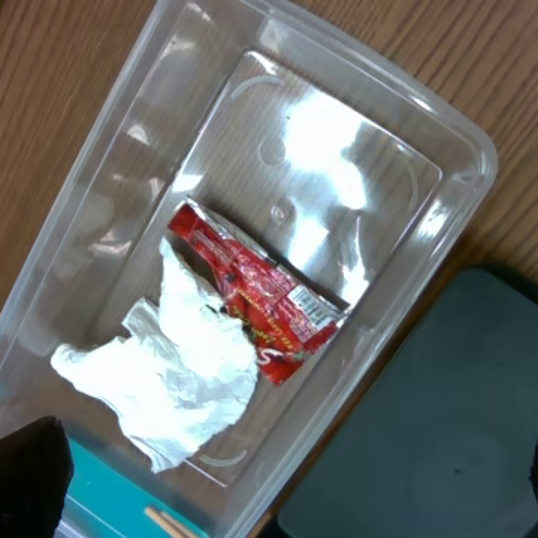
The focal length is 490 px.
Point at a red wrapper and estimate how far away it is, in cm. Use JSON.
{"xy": [292, 319], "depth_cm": 32.4}
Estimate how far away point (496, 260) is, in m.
0.331
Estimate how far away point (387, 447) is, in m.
0.346
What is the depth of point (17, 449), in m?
0.079
